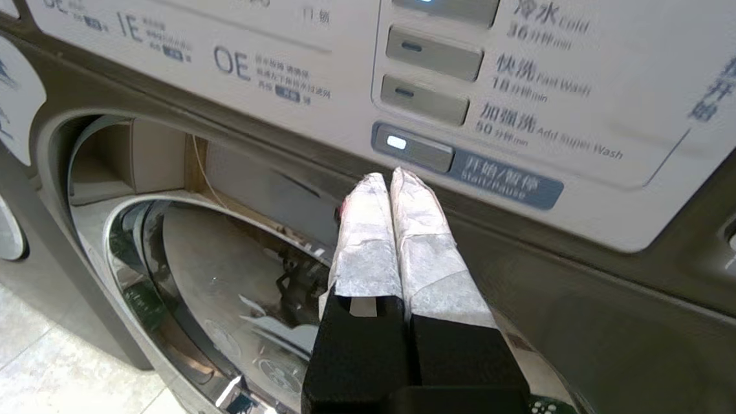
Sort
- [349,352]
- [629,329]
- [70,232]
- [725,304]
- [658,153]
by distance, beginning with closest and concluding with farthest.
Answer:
[349,352] → [658,153] → [725,304] → [629,329] → [70,232]

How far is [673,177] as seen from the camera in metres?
0.12

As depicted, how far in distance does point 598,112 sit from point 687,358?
0.359 feet

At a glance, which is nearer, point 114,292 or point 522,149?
point 522,149

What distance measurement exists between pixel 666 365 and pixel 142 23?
267 mm

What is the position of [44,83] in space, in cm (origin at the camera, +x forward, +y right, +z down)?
(26.1, -21.2, -8.1)

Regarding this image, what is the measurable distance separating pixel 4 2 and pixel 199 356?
0.42 m

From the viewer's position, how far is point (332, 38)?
0.481 ft

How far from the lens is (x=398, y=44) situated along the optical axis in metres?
0.14

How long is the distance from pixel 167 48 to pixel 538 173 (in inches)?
6.63

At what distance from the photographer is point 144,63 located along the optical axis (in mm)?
202

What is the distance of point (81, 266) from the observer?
62.4 cm

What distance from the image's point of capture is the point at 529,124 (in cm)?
13.5

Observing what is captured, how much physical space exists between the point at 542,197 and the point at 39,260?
2.613ft

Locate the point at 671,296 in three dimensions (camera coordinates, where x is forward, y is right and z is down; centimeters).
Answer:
(15.0, 10.7, 3.2)

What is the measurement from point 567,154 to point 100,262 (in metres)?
0.48

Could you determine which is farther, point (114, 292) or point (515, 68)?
point (114, 292)

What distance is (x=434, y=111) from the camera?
5.77 inches

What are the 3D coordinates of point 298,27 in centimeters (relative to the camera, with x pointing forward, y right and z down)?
(15.0, -2.6, -6.5)

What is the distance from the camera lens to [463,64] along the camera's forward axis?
0.433 feet

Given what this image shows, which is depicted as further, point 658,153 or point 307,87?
point 307,87

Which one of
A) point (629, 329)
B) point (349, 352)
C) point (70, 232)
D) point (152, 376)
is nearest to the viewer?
point (349, 352)

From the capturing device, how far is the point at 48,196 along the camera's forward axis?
39.8 cm
